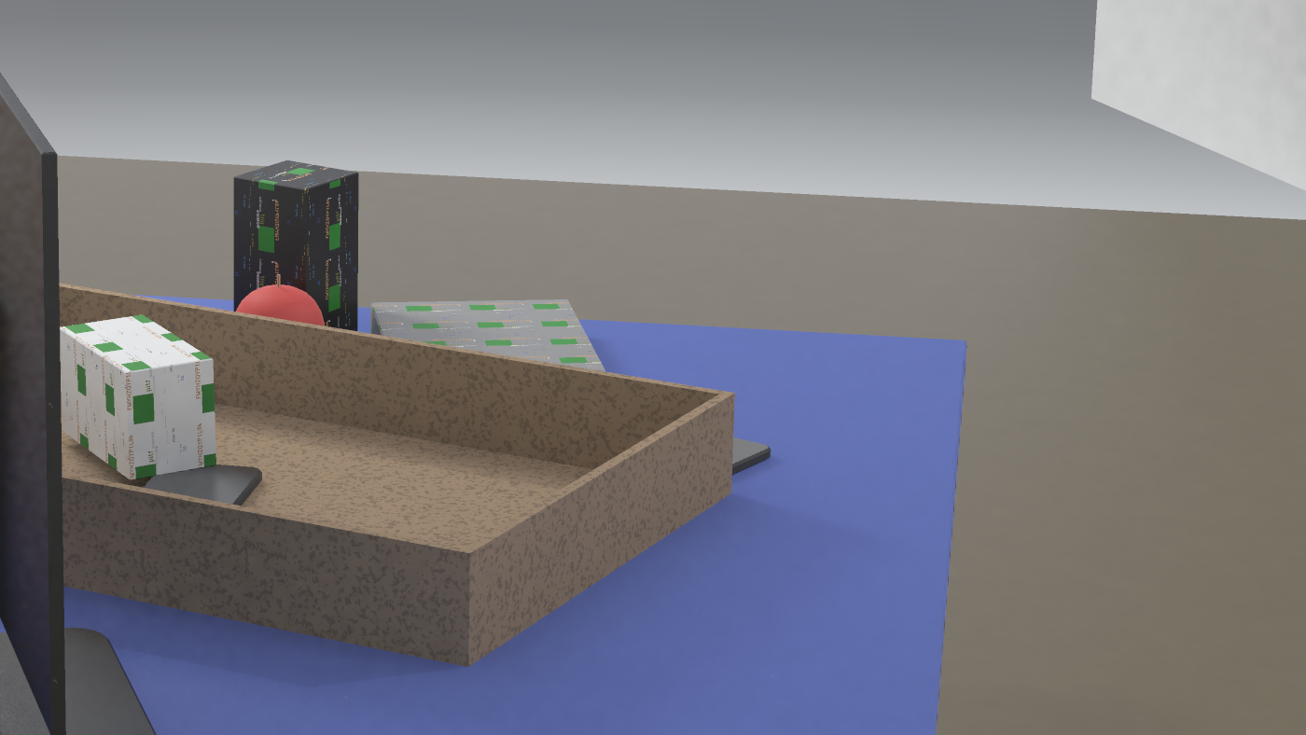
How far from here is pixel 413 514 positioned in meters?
2.69

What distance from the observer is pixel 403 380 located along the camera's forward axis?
2.85 m

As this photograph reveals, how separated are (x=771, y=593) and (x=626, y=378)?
0.27m

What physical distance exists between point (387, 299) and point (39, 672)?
4.48 metres

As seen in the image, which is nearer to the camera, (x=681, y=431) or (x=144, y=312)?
(x=681, y=431)

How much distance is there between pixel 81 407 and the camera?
2777mm

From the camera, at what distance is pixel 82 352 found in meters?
2.76

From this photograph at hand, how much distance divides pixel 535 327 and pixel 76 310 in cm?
36.3

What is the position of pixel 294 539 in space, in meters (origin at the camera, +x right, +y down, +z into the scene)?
(-0.227, 0.109, 2.445)

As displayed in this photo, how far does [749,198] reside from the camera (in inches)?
288.16

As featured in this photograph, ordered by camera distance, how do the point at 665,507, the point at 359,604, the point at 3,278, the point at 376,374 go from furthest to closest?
1. the point at 376,374
2. the point at 665,507
3. the point at 359,604
4. the point at 3,278

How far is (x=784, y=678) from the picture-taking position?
7.901 feet

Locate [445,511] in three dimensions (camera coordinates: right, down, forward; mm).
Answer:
(-145, 100, 2693)

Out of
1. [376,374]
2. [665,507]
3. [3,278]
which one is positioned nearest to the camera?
[3,278]

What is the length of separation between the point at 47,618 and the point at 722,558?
686 mm

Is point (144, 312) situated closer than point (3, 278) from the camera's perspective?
No

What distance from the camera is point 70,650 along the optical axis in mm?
2391

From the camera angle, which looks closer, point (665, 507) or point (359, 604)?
point (359, 604)

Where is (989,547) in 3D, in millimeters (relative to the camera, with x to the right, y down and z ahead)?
(470, 252, 5398)

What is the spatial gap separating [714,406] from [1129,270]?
13.978 ft

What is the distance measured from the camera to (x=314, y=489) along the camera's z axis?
2732 mm

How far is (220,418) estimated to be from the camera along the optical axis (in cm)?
288.7

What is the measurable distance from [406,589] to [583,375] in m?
0.40
